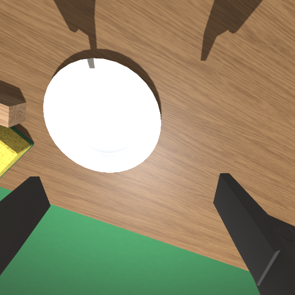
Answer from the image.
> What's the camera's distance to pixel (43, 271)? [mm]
1677 millimetres
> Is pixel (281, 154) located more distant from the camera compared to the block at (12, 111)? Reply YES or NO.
YES
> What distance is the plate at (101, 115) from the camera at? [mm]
207 millimetres
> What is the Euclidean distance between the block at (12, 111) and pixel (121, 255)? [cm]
173.8 centimetres
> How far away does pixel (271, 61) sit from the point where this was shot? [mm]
178 millimetres
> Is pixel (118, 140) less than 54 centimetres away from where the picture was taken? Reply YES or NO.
YES
